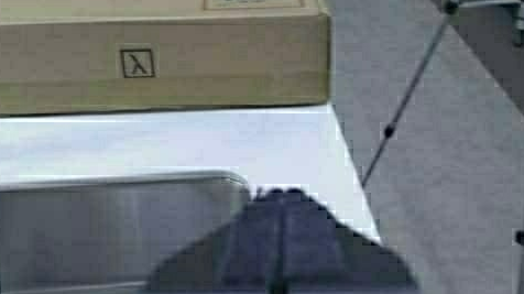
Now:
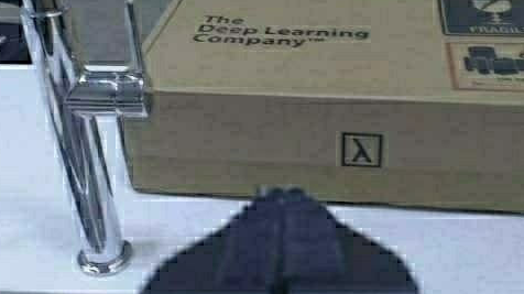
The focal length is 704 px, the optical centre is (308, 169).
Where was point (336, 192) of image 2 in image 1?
[122, 101]
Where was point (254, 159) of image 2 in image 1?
[51, 79]
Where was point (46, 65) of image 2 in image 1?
out of view
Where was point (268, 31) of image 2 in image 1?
out of view
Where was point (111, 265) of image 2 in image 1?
out of view
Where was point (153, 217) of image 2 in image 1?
out of view
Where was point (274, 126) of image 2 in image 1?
[63, 49]
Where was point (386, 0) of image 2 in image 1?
out of view
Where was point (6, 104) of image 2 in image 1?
out of view
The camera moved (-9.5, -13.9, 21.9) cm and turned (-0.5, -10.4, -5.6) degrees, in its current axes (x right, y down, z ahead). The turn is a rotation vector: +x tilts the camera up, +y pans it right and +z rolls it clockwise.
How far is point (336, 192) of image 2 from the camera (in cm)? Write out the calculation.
Same point in image 1: (122, 101)
Lens distortion: small
Corrected for the turn = (122, 101) rotated by (0.5, 10.4, 5.6) degrees = (261, 86)
Shift in y = 86 - 192 = -106 px
Pixels from centre = 86 - 169 = -83 px
Depth = (focal length · move down - pixels from centre · move ahead) / shift = (704 · (-13.9) - (-83) · 21.9) / (-106) = (-9785.6 - (-1817.7)) / (-106) = -7967.9 / (-106) = 75.2 cm
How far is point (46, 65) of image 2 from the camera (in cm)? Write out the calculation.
Same point in image 1: out of view, so can't triangulate
Estimated depth ≈ 55.1 cm
